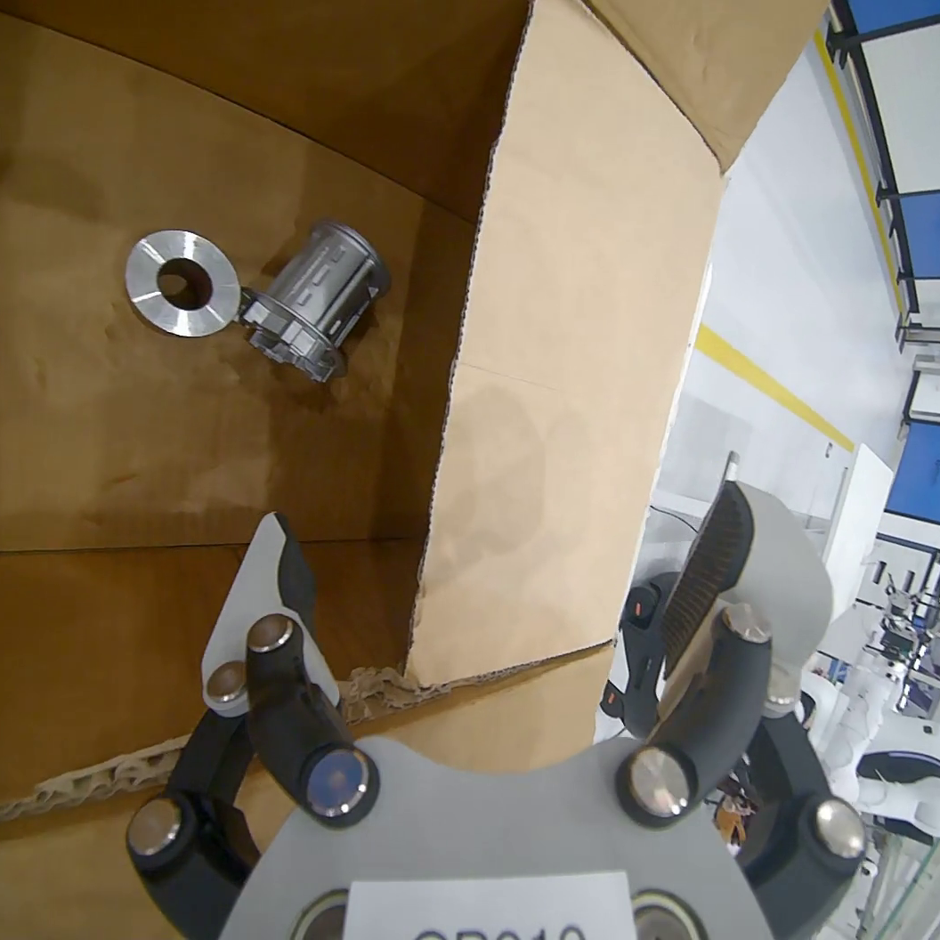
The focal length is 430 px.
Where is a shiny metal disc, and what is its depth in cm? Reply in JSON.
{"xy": [181, 282], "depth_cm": 19.7}
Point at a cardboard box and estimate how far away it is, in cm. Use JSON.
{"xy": [533, 190], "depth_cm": 13.8}
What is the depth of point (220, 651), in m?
0.09
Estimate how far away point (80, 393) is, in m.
0.19
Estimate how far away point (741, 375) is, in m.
1.92
